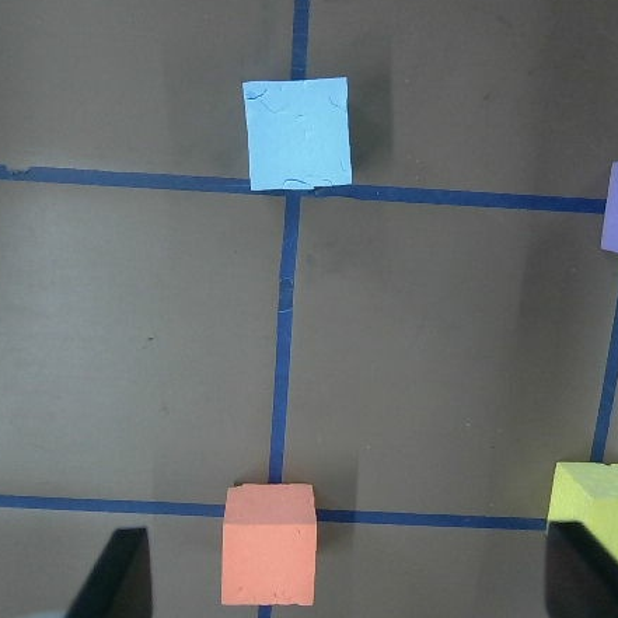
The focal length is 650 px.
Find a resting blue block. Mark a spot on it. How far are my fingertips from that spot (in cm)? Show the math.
Where the fingertips would meet: pixel (345, 543), depth: about 16.0 cm
Resting blue block: pixel (297, 121), depth: about 37.2 cm
Ahead = object depth - fingertip depth = 37.2 - 16.0 = 21.2 cm
Right of the fingertips: about -1.3 cm
Down from the fingertips: about -16.3 cm
Distance = sqrt(ahead^2 + right^2 + down^2) = sqrt(21.2^2 + (-1.3)^2 + (-16.3)^2) = 26.8 cm
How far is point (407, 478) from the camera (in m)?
0.48
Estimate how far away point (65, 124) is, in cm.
42.5
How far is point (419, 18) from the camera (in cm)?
41.7
